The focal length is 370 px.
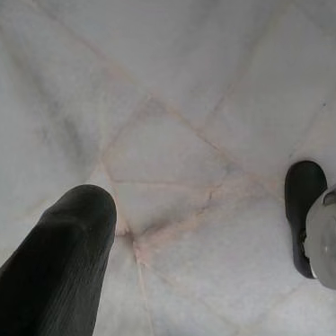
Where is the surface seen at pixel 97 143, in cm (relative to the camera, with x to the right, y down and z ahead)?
(-11.5, -4.0, 62.4)

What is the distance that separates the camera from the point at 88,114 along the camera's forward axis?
0.62 meters

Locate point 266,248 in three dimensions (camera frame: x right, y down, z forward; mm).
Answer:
(159, 131, 575)

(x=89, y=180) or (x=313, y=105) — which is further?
(x=89, y=180)

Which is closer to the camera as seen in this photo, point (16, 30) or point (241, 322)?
point (241, 322)

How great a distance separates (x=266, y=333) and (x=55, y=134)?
1.586 feet

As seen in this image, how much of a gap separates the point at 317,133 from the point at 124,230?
35.2 centimetres

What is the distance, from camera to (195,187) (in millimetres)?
595

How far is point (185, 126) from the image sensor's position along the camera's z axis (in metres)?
0.60

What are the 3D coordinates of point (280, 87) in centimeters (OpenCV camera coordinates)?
(17.6, -12.7, 56.7)

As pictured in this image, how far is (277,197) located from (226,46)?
0.25 meters

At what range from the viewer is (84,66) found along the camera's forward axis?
62.2cm

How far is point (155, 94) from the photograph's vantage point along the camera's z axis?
60.3cm

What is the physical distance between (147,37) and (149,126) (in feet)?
0.46

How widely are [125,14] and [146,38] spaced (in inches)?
2.00

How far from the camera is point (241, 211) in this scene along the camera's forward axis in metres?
0.58

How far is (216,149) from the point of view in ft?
1.93

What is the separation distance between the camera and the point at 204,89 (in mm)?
588

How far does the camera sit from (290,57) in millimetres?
563

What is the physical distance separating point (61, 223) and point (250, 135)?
0.53 meters
